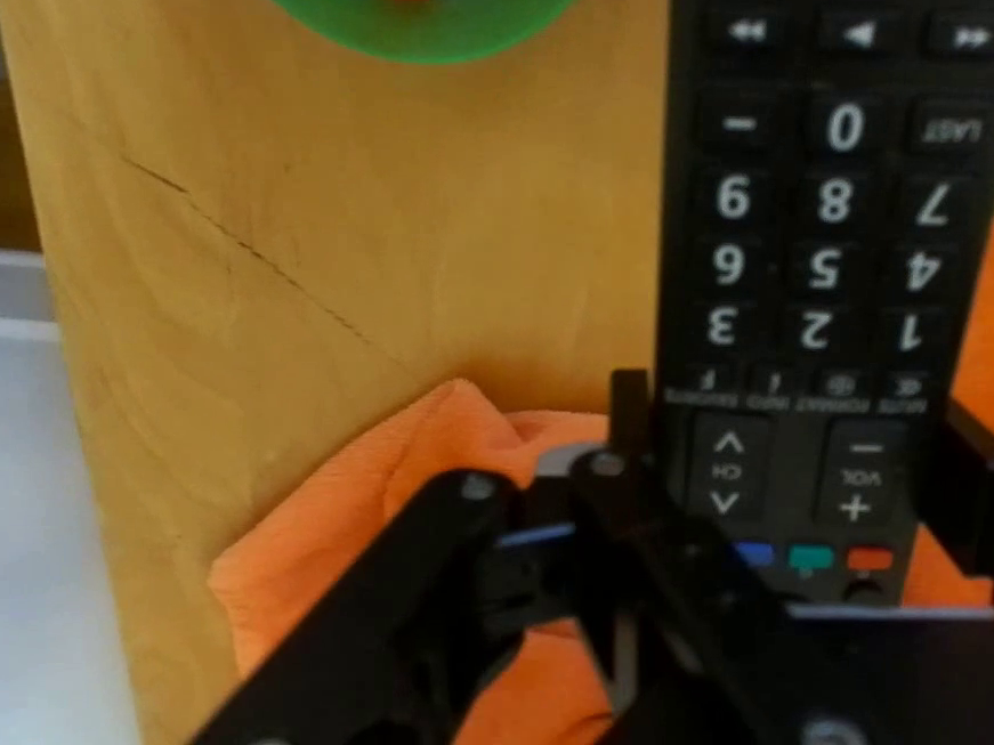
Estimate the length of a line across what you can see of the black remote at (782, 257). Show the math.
Physical size ~ 4.7 cm
Edges: (662, 253), (980, 264)
Apparent size = sqrt((980 - 662)**2 + (264 - 253)**2) = 318 px
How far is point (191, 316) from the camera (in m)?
0.336
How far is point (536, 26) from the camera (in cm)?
24.9
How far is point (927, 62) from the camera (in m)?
0.111
